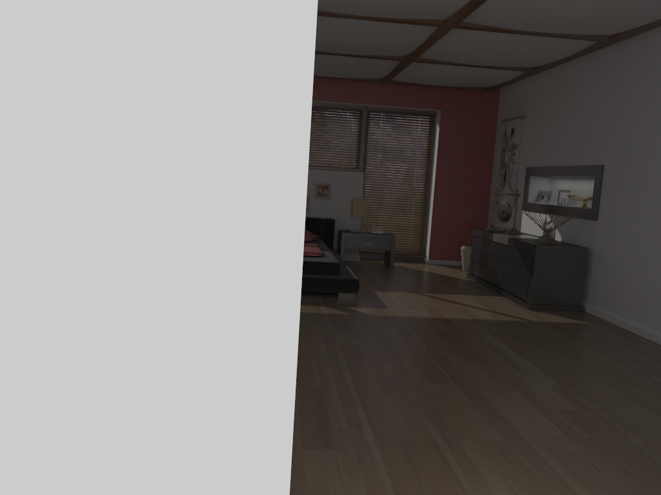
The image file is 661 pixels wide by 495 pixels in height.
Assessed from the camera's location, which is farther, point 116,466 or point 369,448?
point 369,448

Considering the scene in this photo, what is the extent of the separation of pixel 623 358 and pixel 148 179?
3677mm

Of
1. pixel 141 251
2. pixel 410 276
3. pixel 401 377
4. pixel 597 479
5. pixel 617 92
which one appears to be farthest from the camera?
pixel 410 276

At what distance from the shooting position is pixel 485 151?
7839 mm

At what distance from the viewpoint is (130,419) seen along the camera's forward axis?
1.33m

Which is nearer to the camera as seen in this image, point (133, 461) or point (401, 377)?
point (133, 461)

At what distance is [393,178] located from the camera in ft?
26.1

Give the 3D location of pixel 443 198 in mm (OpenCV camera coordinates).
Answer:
(1548, -679, 7867)

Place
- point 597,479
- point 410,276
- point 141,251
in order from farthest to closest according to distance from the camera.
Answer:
point 410,276, point 597,479, point 141,251

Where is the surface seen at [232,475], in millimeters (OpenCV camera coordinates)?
(-234, 545, 1368)

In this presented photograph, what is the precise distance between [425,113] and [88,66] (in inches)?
277

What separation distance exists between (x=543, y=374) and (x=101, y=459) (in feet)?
9.19

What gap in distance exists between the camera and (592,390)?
3.23 meters

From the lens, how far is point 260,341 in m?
1.33

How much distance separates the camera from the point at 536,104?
6.66 meters

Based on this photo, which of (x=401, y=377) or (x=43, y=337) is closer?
(x=43, y=337)

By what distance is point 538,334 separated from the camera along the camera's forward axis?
4.40 m

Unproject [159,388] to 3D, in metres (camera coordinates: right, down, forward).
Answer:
(-0.40, 0.33, 1.32)

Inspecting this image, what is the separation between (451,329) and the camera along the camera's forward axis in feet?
14.5

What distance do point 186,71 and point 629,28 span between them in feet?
14.0

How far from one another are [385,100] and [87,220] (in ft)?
22.2

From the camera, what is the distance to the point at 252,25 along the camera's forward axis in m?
1.24

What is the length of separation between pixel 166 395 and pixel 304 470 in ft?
3.27
